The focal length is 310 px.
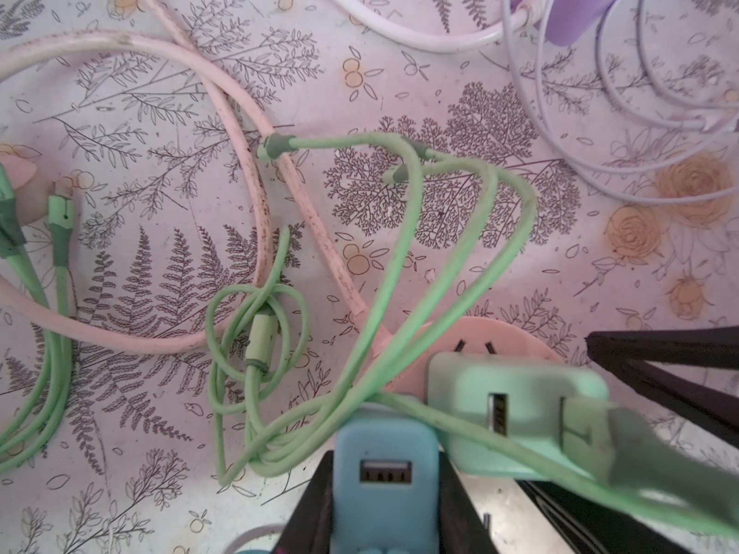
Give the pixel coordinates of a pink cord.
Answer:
(263,211)

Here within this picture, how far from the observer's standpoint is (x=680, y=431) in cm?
13.5

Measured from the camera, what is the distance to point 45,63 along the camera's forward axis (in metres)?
0.185

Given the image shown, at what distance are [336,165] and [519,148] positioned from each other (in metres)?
0.096

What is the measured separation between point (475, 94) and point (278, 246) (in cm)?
12.9

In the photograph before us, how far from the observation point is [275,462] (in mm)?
95

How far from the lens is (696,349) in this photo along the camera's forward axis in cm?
9.0

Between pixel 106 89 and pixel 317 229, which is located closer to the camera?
pixel 317 229

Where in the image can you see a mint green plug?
(517,412)

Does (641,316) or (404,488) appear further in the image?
(641,316)

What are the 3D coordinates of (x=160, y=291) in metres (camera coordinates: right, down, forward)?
(-0.103, 0.007, 0.161)

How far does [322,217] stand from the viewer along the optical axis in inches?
6.36

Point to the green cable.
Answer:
(402, 268)

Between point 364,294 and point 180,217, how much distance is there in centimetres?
10.1

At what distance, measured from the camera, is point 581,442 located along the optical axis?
7.1 cm

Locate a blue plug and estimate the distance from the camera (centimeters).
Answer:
(383,446), 7.7 centimeters

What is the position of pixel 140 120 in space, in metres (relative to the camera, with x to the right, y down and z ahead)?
(-0.121, -0.078, 0.176)

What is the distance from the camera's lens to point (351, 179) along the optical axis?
16.4 cm

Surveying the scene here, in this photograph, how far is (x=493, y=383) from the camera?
8.3 cm

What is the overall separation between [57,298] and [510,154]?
235 millimetres

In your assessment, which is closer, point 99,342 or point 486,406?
point 486,406
